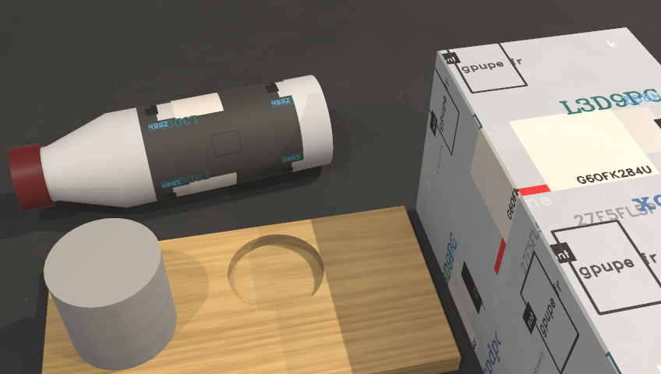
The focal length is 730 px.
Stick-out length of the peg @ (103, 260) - 4.2 centimeters
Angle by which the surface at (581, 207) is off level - 0°
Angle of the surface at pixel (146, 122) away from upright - 80°
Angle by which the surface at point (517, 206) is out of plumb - 0°
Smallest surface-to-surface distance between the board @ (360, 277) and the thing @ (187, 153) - 2.2 centimeters
